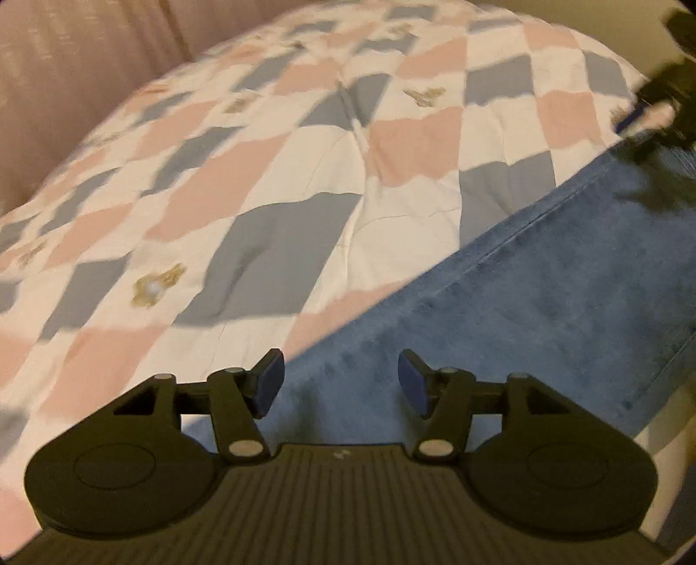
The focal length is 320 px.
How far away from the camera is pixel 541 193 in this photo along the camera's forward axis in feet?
0.945

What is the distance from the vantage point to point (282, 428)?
205mm

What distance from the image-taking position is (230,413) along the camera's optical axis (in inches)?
2.95

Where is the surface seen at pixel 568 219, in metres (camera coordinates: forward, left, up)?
(0.255, -0.217, 0.057)

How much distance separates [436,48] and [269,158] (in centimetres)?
43.7

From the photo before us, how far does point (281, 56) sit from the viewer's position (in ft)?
1.823

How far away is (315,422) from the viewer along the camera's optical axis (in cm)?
20.5

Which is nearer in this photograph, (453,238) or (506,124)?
(453,238)

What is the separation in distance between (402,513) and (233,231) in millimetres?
315

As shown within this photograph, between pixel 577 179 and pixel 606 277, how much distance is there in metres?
0.125

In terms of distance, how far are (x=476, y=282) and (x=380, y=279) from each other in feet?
0.249

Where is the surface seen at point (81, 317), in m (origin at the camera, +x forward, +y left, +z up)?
(0.300, 0.323, -0.047)

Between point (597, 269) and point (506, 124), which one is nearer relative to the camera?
point (597, 269)

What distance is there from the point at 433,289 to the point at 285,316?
0.399 ft

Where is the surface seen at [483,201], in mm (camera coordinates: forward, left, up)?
(292, -137, 77)

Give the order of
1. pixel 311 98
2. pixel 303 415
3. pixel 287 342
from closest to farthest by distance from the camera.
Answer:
pixel 303 415 → pixel 287 342 → pixel 311 98

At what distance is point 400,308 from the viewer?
0.236 meters

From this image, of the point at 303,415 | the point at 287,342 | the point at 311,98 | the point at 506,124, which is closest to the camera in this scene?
the point at 303,415

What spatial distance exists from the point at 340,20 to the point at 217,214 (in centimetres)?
74.5

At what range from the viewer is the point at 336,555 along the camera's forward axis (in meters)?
0.035

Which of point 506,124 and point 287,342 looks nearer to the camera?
point 287,342

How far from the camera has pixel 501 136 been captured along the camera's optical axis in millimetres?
339

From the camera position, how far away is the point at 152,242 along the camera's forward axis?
0.344 m
